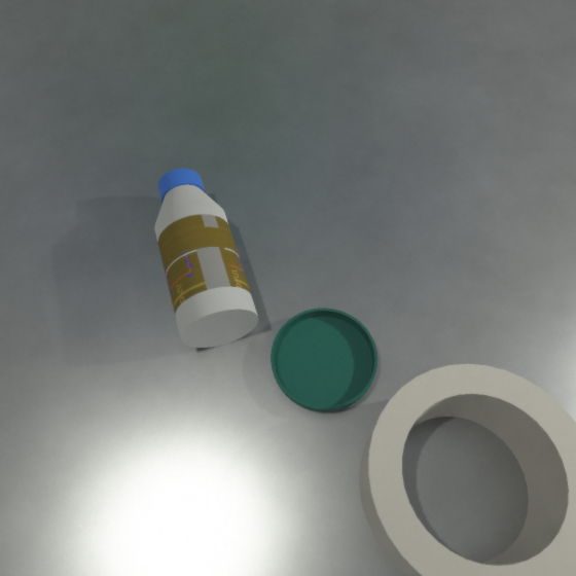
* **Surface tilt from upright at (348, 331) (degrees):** 89°
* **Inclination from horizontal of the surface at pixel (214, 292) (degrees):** 8°
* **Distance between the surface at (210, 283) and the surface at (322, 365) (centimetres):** 9 cm
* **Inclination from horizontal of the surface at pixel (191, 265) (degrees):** 13°
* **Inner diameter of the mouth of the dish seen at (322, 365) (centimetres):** 6 cm
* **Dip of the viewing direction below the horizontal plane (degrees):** 63°
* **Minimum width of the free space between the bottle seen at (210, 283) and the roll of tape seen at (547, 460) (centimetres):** 9 cm
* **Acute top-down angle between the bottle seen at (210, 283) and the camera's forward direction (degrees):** 14°
